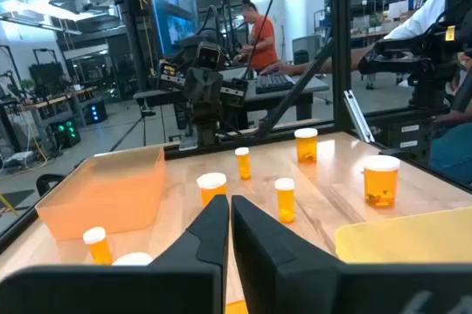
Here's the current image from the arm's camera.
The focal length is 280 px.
Horizontally, the yellow bin at (x=427, y=238) is offset from the gripper to the right.
From the hand's current position, the wide white round cap at (x=379, y=162) is to the right.
Projected onto the approach axis, the distance from the fingertips to the yellow bin at (x=427, y=238) comes to fourteen centimetres.
The approach depth from the fingertips to the wide white round cap at (x=379, y=162) is about twenty-seven centimetres.
